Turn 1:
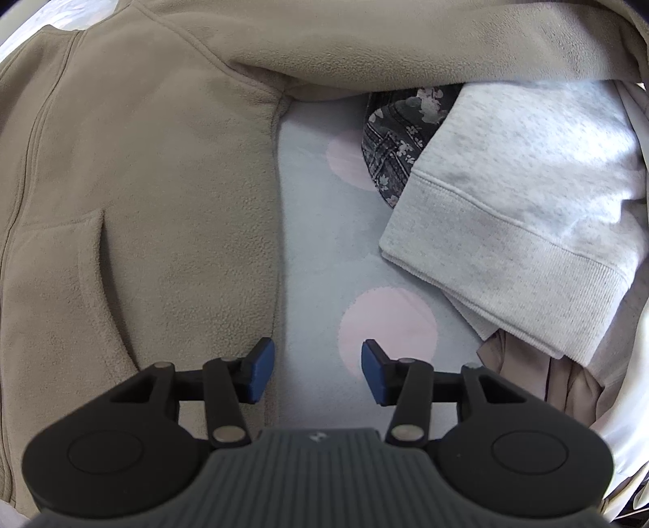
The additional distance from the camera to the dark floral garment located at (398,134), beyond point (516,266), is 4.5 centimetres.
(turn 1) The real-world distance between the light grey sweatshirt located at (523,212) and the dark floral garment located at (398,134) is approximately 10.6 centimetres.
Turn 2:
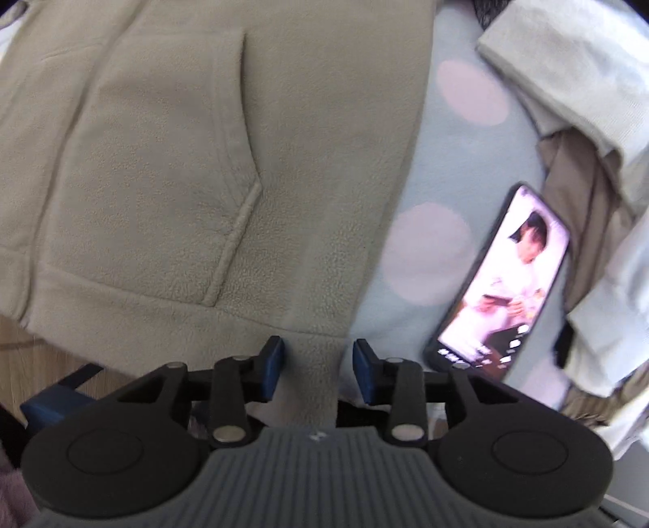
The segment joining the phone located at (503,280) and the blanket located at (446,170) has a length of 8.9 centimetres.
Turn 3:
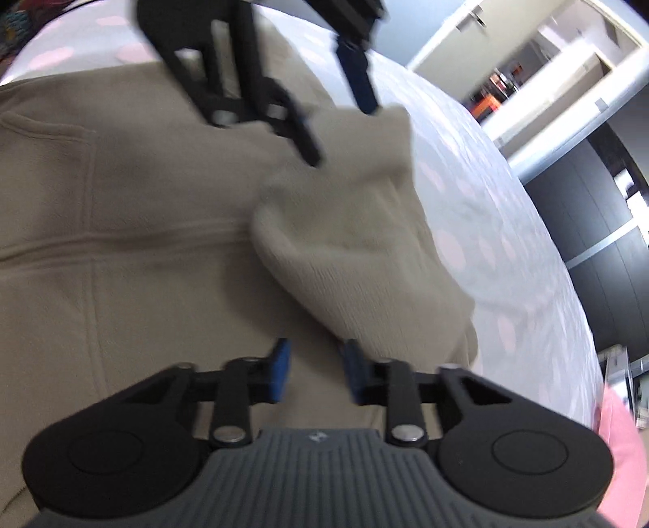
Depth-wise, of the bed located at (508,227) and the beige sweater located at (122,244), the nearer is the beige sweater.
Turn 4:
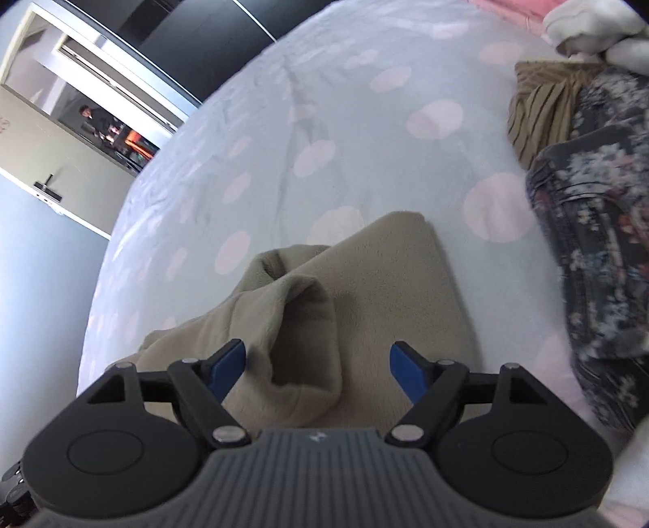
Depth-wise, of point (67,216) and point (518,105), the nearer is point (518,105).
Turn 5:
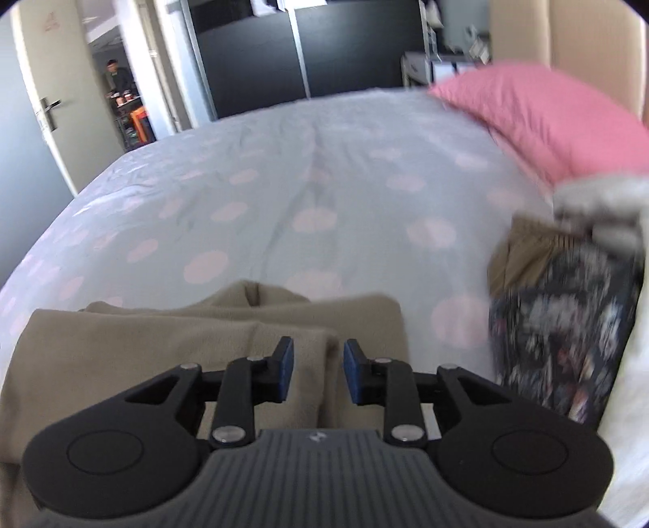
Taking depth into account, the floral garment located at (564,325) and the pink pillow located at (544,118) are 53.0 centimetres apart.
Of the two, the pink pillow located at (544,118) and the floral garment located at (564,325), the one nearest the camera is the floral garment.
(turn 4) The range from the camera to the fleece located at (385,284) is 22.1 centimetres.
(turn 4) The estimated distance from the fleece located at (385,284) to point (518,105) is 22.5 centimetres.
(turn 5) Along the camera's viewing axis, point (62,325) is 26.6 centimetres out.
